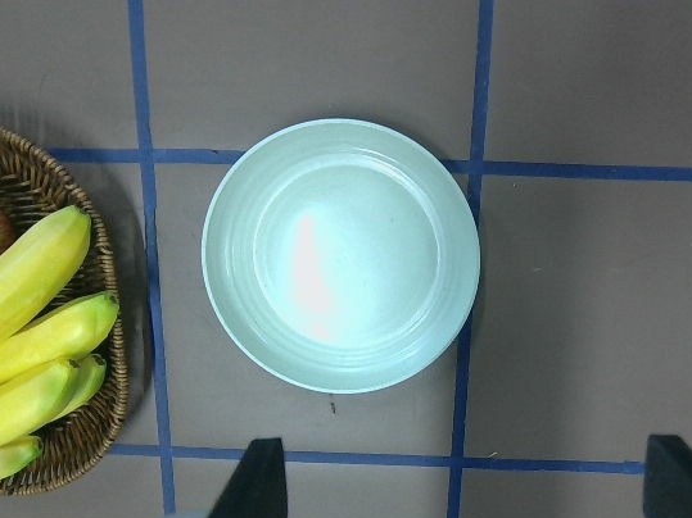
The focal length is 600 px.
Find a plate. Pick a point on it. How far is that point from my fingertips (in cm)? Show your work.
Where the fingertips would meet: pixel (464, 451), depth: about 15.9 cm
Plate: pixel (340, 242), depth: about 44.6 cm
Ahead = object depth - fingertip depth = 44.6 - 15.9 = 28.7 cm
Right of the fingertips: about -7.1 cm
Down from the fingertips: about -8.5 cm
Total distance = sqrt(ahead^2 + right^2 + down^2) = sqrt(28.7^2 + (-7.1)^2 + (-8.5)^2) = 30.8 cm
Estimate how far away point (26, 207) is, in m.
0.44
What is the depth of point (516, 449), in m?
0.49
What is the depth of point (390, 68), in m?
0.42
